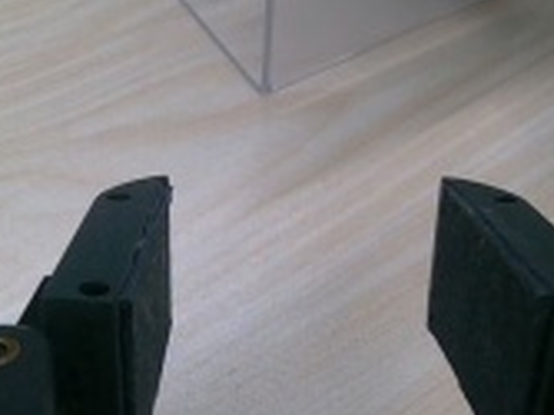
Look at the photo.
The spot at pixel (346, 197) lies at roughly 7.0 inches from the camera.
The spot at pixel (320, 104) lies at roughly 7.7 inches from the camera.
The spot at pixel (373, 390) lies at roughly 5.8 inches from the camera.
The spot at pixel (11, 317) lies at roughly 6.0 inches from the camera.
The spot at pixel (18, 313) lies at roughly 6.0 inches from the camera.
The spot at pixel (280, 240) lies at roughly 6.6 inches from the camera.
